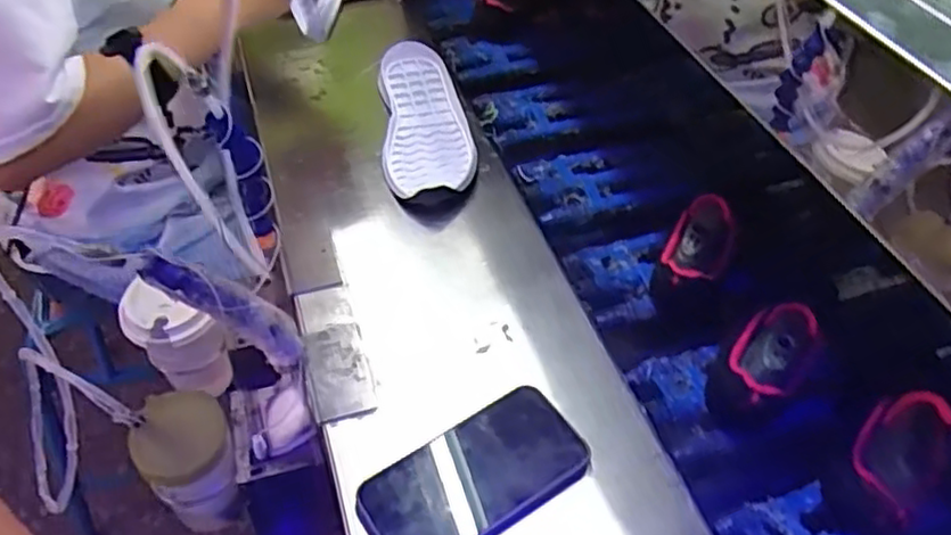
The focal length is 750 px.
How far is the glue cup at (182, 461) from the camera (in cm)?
64.5
